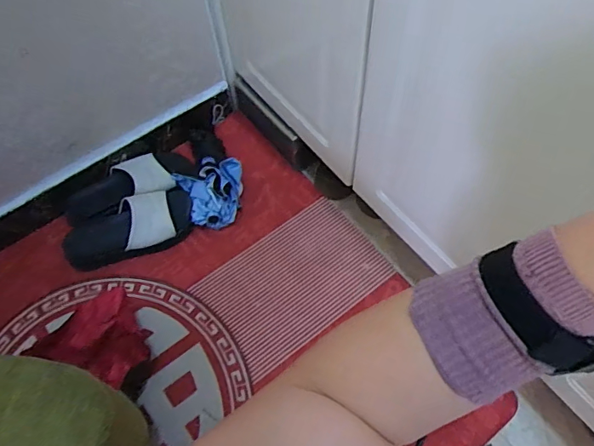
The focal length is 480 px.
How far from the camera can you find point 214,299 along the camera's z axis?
85.9 centimetres

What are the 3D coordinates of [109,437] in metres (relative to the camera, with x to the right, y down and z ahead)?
(-0.208, 0.237, 0.534)

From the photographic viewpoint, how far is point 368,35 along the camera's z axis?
550 mm

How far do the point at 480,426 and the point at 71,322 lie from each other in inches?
26.44

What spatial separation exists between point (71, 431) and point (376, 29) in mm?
553

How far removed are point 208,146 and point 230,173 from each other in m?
0.168

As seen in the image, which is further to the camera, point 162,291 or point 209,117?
point 209,117

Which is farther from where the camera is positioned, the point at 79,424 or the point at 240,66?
the point at 240,66

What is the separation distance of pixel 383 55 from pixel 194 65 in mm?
675

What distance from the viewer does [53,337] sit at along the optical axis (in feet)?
2.583

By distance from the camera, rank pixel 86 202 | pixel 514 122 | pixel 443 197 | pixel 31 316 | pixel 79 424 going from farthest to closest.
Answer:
pixel 86 202 → pixel 31 316 → pixel 443 197 → pixel 79 424 → pixel 514 122

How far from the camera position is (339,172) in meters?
0.814

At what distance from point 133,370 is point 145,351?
0.039 metres

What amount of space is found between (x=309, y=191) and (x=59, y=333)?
52.1 cm

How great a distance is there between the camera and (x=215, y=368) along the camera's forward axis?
0.797 meters

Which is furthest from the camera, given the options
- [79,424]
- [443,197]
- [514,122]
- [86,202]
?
[86,202]

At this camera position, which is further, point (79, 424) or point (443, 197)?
point (443, 197)

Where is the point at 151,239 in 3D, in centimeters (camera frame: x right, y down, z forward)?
(-26.5, 3.0, 87.9)

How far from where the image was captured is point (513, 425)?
2.438 ft

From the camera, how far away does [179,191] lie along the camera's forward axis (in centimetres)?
92.2

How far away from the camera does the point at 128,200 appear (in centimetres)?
87.1

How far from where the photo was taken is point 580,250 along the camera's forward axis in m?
0.240

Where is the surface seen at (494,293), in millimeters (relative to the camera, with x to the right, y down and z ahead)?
(109, 39, 265)
